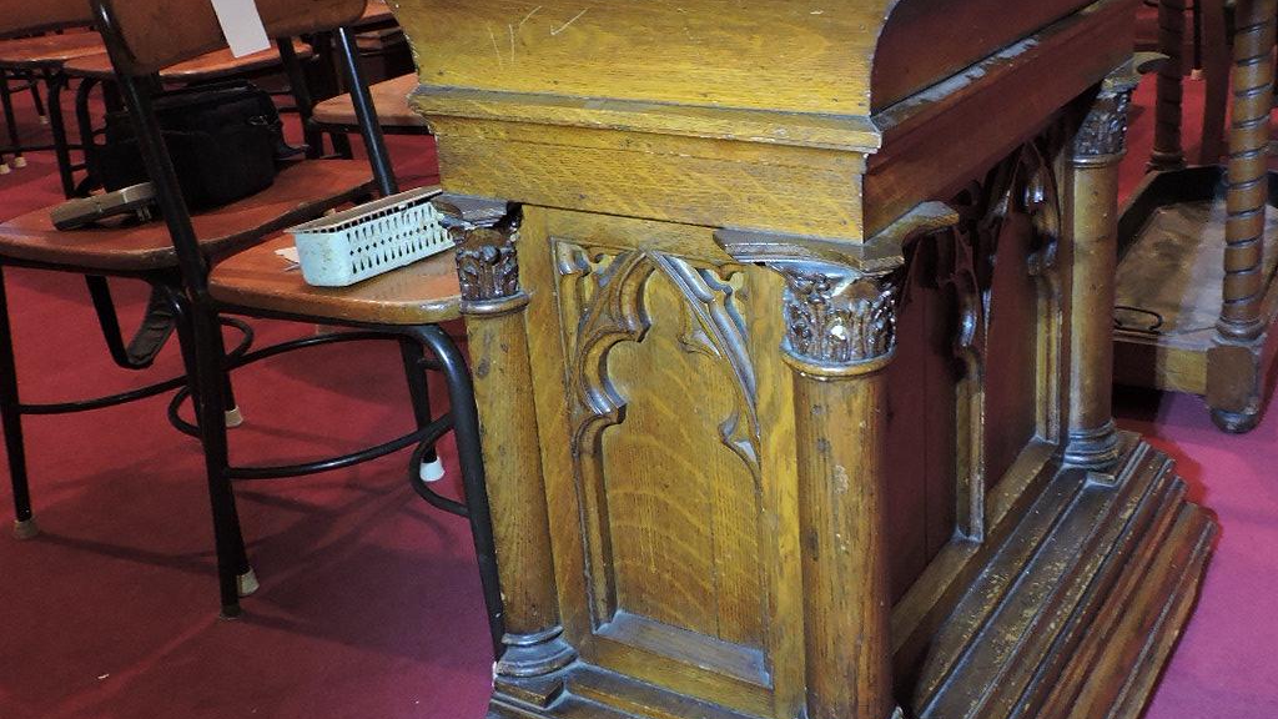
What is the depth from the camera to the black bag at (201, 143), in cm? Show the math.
Edges: (96, 166), (283, 136)
Real span across the line of sight ≈ 29.1 cm
Apparent span = √((283 - 96)² + (166 - 136)²) = 189 px
Focal length ≈ 1340 px
Depth = focal length · real span / apparent span = 1340 · 29.1 / 189 = 206.3 cm
